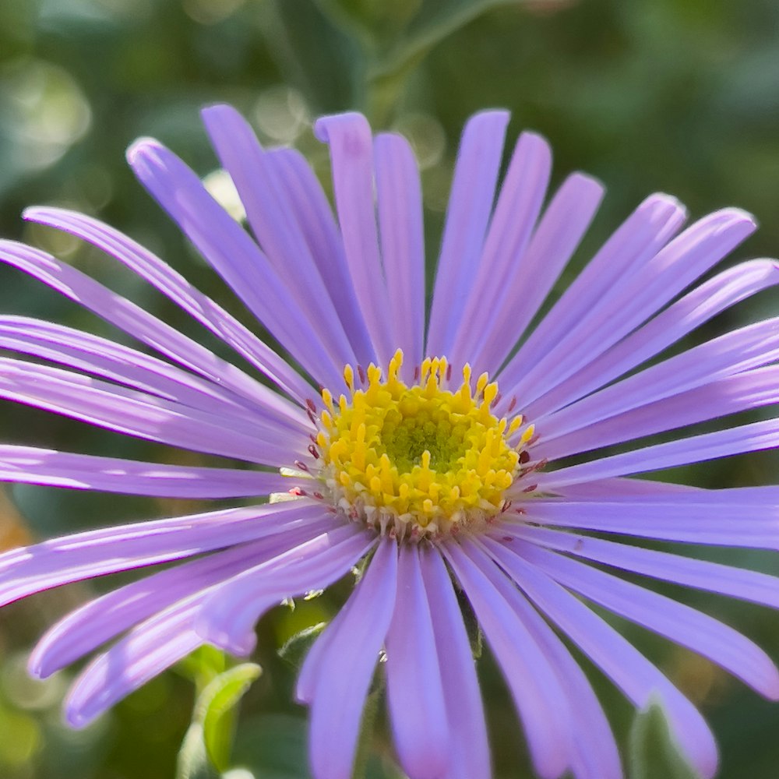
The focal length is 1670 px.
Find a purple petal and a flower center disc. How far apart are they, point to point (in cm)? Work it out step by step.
Purple petal: pixel (152, 598), depth ≈ 8.3 cm
Flower center disc: pixel (418, 449), depth ≈ 10.8 cm
Difference in the image plane ≈ 1.5 cm
Depth difference = 10.8 - 8.3 = 2.5 cm
Distance = √(difference in the image plane² + depth difference²) = √(1.5² + 2.5²) = 2.9 cm
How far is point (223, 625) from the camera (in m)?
0.076
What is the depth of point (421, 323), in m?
0.113
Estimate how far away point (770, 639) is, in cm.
13.5
